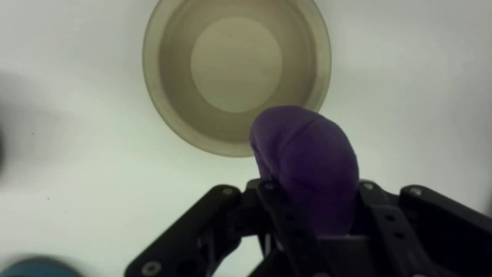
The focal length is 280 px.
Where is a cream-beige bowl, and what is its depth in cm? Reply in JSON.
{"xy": [236, 58], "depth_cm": 26.3}
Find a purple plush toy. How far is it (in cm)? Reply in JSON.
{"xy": [305, 155], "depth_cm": 12.8}
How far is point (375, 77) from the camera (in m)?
0.282
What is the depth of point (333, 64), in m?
0.275
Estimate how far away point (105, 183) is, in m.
0.281
